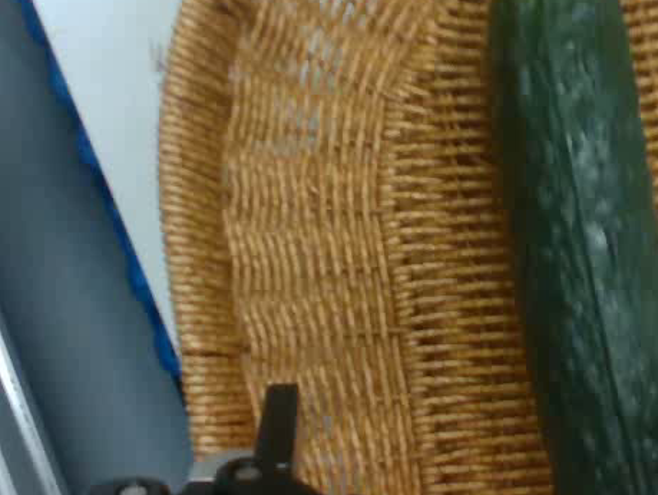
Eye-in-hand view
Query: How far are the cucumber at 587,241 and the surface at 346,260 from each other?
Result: about 84 mm
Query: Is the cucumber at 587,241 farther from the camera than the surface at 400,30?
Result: nope
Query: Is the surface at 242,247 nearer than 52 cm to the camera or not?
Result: yep
